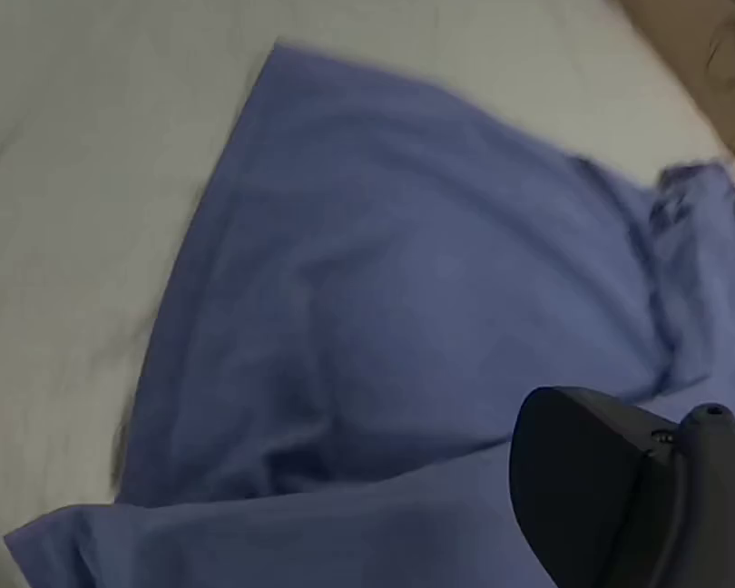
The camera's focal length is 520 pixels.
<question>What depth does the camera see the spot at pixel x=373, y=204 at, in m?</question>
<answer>0.328</answer>
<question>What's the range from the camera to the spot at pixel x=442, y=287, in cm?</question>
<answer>32.0</answer>
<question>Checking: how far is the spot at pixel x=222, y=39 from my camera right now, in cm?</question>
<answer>36.8</answer>
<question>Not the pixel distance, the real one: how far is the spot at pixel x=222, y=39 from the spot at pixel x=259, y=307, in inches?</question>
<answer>9.6</answer>
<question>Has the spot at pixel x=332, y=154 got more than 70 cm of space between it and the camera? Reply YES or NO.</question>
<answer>NO</answer>
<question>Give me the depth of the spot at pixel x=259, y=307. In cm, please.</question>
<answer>26.7</answer>
